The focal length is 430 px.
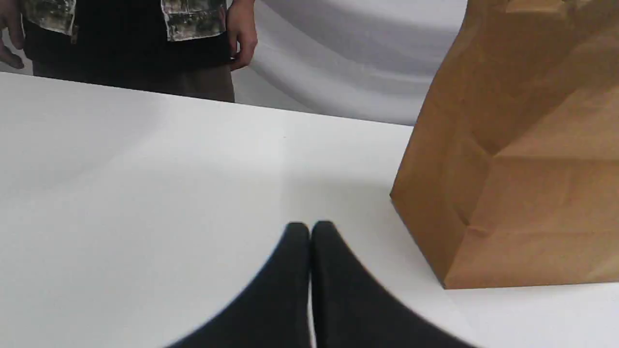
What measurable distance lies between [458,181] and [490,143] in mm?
54

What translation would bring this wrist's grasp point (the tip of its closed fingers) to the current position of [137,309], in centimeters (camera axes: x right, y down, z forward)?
(-12.9, 9.3, 21.3)

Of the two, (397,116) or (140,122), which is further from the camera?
(397,116)

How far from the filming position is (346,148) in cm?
61.9

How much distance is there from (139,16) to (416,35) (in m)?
0.792

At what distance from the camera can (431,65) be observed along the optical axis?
1.316 m

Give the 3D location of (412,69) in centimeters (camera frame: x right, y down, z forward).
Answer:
(32.6, -24.0, 132.3)

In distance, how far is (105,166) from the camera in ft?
1.627

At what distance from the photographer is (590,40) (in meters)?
0.286

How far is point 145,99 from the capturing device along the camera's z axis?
2.190 ft

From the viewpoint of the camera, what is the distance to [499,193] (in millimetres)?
358

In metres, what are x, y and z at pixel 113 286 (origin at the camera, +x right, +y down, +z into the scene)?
(-0.152, 0.110, 0.350)

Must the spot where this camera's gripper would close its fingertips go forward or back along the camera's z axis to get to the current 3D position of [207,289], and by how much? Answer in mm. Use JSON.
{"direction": "forward", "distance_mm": 239}

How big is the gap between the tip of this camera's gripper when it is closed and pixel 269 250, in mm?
301

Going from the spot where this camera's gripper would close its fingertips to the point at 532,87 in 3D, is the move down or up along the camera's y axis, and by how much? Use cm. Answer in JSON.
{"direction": "up", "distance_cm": 7.3}

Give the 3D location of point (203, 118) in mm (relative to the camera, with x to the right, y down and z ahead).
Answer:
(-147, -45, 638)

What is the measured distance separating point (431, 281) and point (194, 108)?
422 millimetres

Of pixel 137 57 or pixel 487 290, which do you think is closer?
pixel 487 290

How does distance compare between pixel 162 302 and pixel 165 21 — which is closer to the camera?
pixel 162 302

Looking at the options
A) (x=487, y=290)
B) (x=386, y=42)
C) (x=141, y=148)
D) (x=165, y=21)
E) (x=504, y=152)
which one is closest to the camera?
(x=504, y=152)

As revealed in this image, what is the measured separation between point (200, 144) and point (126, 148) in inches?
3.48

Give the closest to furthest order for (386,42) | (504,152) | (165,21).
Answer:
1. (504,152)
2. (165,21)
3. (386,42)

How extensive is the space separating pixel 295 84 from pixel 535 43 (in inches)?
42.36

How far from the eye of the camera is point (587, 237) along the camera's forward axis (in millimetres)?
399

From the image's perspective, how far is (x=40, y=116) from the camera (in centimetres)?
57.5

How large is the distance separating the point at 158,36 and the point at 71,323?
0.589 meters

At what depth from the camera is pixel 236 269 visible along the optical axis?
38.4cm
